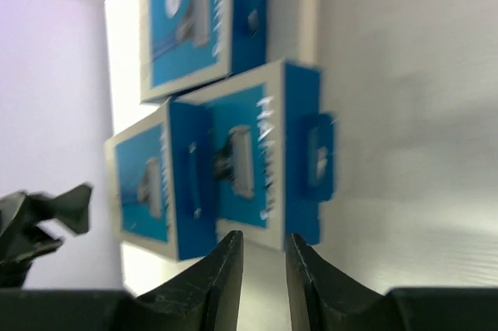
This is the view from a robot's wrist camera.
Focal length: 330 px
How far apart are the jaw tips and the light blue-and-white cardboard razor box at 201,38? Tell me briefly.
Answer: About 17 cm.
